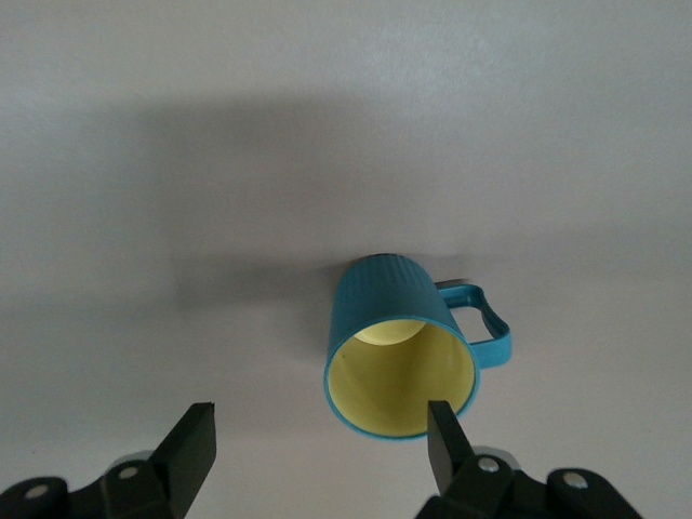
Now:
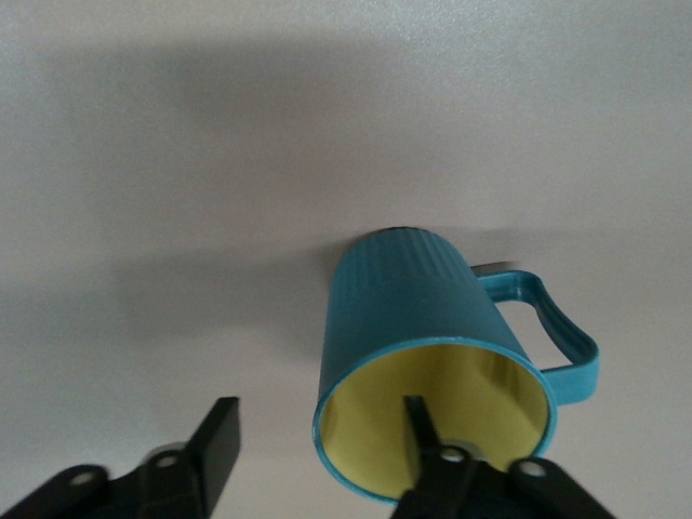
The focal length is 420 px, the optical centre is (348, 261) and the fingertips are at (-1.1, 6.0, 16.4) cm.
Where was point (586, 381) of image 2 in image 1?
[500, 349]
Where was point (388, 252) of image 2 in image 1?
[374, 270]
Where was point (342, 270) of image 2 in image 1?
[342, 286]
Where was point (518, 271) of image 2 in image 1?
[468, 285]
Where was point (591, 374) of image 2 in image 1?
[506, 345]
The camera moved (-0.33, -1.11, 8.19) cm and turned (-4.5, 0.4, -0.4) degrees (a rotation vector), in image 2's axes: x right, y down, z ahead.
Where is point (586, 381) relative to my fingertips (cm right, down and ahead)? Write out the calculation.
Match in image 1: (500, 349)
Lens distortion: small
Corrected for the turn = (500, 349) rotated by (4.5, -0.4, 0.4) degrees = (494, 316)
Parallax in x = 494 - 586 = -92 px
Pixels from centre = 494 - 348 = 146 px
Depth = (focal length * move right - pixels from centre * move ahead) / parallax = (420 * (-0.33) - 146 * 8.19) / (-92) = (-138.6 - 1195.74) / (-92) = -1334.34 / (-92) = 14.5 cm
Right of the camera = (x - centre x) * depth / focal length = (586 - 348) * 14.5 / 420 = 8.2 cm
Down from the camera = (y - centre y) * depth / focal length = (381 - 261) * 14.5 / 420 = 4.1 cm
From the fingertips = (right, down, depth) - fingertips = (8.2, 4.1, 14.5) - (-1.1, 6.0, 16.4) = (9.3, -1.9, -1.9) cm
Would closing now pinch that exact spot? no
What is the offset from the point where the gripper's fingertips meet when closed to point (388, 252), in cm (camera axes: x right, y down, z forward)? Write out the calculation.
Match in image 1: (374, 270)
Lens distortion: small
Corrected for the turn = (374, 270) rotated by (4.5, -0.4, 0.4) degrees = (371, 237)
Parallax in x = 371 - 388 = -17 px
Pixels from centre = 371 - 348 = 23 px
Depth = (focal length * move right - pixels from centre * move ahead) / parallax = (420 * (-0.33) - 23 * 8.19) / (-17) = (-138.6 - 188.37) / (-17) = -326.97 / (-17) = 19.2 cm
Right of the camera = (x - centre x) * depth / focal length = (388 - 348) * 19.2 / 420 = 1.8 cm
Down from the camera = (y - centre y) * depth / focal length = (252 - 261) * 19.2 / 420 = -0.4 cm
From the fingertips = (right, down, depth) - fingertips = (1.8, -0.4, 19.2) - (-1.1, 6.0, 16.4) = (2.9, -6.4, 2.8) cm
Would closing now pinch that exact spot? no
